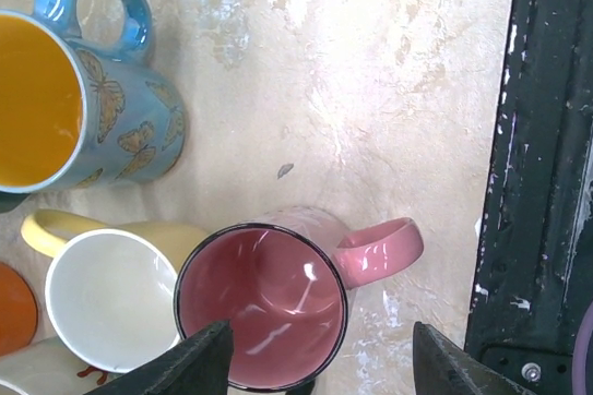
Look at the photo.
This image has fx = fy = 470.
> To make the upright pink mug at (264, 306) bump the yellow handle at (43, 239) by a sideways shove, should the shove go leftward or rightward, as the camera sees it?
leftward
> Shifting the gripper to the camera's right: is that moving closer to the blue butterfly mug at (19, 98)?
no
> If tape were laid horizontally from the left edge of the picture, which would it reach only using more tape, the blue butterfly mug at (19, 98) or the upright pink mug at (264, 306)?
the upright pink mug
